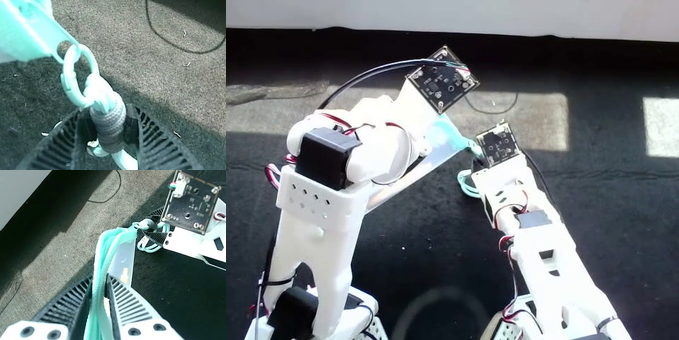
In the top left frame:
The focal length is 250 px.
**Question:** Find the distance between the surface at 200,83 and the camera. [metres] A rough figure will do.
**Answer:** 0.19m

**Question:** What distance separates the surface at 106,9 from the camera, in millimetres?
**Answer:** 194mm

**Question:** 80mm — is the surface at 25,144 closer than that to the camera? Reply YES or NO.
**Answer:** NO

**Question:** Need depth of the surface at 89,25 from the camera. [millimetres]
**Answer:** 188mm

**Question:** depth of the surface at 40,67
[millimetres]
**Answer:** 174mm

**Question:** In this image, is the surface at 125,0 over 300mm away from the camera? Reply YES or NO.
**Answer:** NO

